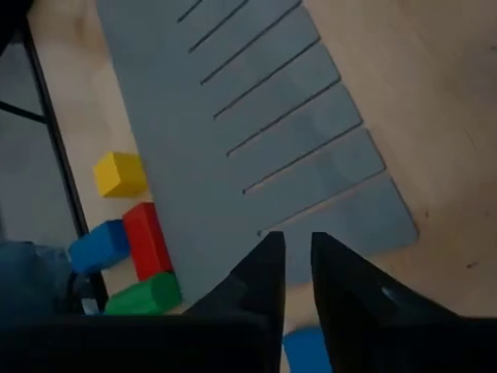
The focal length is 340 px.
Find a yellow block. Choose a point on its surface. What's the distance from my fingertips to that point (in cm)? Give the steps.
Where the fingertips would meet: at (298, 244), depth ≈ 10.9 cm
Yellow block: at (120, 173), depth ≈ 27.3 cm
Forward = object depth − fingertip depth = 27.3 − 10.9 = 16.4 cm
Right of the fingertips ≈ -12.9 cm
Down from the fingertips ≈ -3.0 cm
Distance = √(forward² + right² + down²) = √(16.4² + (-12.9)² + (-3.0)²) = 21.1 cm
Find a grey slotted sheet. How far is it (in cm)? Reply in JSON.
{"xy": [273, 135], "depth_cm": 22.8}
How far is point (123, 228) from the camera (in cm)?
28.6
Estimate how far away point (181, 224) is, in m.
0.269
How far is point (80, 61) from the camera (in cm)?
35.0
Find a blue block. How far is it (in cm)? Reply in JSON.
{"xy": [305, 350], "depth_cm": 20.8}
